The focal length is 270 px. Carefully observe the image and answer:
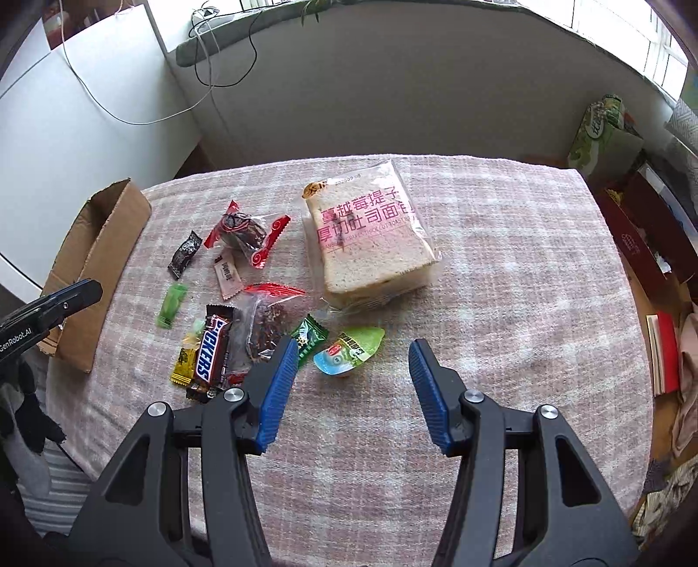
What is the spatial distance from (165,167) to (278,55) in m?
0.398

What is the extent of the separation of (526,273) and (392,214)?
127 millimetres

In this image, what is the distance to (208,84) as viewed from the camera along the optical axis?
0.491 meters

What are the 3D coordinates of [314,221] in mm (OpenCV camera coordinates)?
(-28, -43, 208)

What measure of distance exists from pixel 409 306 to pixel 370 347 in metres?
0.050

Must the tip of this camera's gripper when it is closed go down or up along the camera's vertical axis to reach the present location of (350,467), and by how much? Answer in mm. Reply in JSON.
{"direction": "down", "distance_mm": 89}

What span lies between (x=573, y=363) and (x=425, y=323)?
13.2cm

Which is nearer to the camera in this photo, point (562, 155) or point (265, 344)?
point (265, 344)

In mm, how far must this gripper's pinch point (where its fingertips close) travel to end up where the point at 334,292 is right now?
58

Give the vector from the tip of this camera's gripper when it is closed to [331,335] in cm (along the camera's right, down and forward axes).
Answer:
(-1.5, 0.7, 6.4)

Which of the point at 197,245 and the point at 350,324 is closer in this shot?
the point at 350,324

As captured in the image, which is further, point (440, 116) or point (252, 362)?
point (440, 116)

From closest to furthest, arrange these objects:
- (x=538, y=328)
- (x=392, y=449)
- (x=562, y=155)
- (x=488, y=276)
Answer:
(x=392, y=449)
(x=538, y=328)
(x=488, y=276)
(x=562, y=155)

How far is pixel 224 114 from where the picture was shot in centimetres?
57.9

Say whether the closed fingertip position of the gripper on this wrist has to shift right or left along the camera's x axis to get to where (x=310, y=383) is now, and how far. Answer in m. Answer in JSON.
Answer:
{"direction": "left", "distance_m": 0.029}

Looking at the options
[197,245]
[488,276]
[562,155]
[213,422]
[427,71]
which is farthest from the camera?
[562,155]

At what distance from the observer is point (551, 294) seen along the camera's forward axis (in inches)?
7.20

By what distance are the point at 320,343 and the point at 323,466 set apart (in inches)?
3.51

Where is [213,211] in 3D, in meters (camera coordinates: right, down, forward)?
(-0.160, -0.076, 0.280)

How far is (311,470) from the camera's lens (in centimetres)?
14.5

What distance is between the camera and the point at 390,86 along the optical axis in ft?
1.662

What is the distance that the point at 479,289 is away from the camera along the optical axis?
0.644 ft

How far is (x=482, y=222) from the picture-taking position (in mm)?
226

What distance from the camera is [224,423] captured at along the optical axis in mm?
61

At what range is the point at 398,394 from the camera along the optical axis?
165 mm

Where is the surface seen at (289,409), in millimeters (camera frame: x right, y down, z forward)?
(-42, 93, 168)

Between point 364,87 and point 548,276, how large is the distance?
566 millimetres
